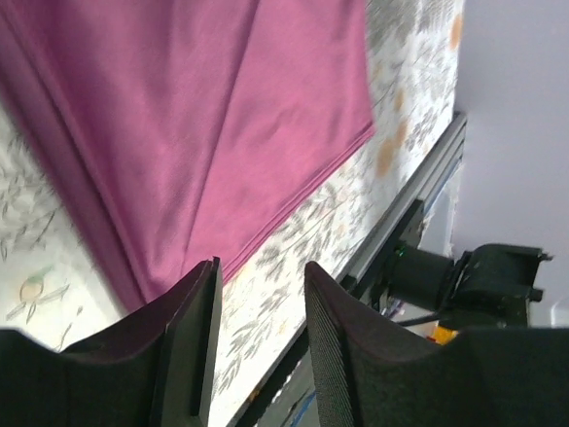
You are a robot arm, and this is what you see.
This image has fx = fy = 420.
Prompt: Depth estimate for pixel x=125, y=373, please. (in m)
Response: 0.05

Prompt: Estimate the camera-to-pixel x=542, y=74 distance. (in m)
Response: 0.57

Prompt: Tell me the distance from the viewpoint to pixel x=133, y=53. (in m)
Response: 0.16

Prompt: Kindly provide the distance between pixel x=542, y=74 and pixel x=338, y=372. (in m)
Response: 0.63

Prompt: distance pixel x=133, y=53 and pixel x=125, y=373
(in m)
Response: 0.14

